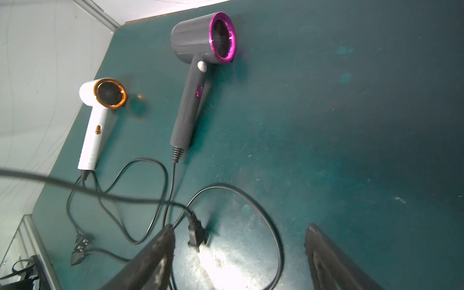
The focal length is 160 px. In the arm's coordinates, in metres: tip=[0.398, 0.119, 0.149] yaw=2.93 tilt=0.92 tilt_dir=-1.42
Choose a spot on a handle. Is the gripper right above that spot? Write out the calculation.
Handle: pixel (182, 131)
Where the gripper would land: (283, 221)
Gap right in the image ≈ -0.164 m
Gap up in the image ≈ 0.138 m
Image right, in the arm's axes = (cos(yaw), sin(yaw)) = (cos(2.93), sin(2.93)) = (-0.978, 0.210)
Image up, in the arm's axes = (-sin(yaw), cos(yaw)) = (-0.210, -0.978)
Move = gap right × image right + gap up × image up = -0.164 × (-0.978, 0.210) + 0.138 × (-0.210, -0.978) = (0.131, -0.169) m
New position = tip + move = (0.398, 0.119) + (0.131, -0.169) = (0.529, -0.050) m
Length of the move = √(0.131² + (-0.169)²) = 0.214 m
Lined up (within 0.02 m)? 0.214 ≥ 0.02, so no
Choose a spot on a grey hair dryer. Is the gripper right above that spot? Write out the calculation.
Grey hair dryer: pixel (202, 36)
Where the gripper would land: (283, 221)
Gap right in the image ≈ -0.105 m
Gap up in the image ≈ 0.283 m
Image right, in the arm's axes = (cos(yaw), sin(yaw)) = (cos(2.93), sin(2.93)) = (-0.978, 0.210)
Image up, in the arm's axes = (-sin(yaw), cos(yaw)) = (-0.210, -0.978)
Move = gap right × image right + gap up × image up = -0.105 × (-0.978, 0.210) + 0.283 × (-0.210, -0.978) = (0.043, -0.299) m
New position = tip + move = (0.398, 0.119) + (0.043, -0.299) = (0.441, -0.180) m
Length of the move = √(0.043² + (-0.299)²) = 0.302 m
Lined up (within 0.02 m)? 0.302 ≥ 0.02, so no
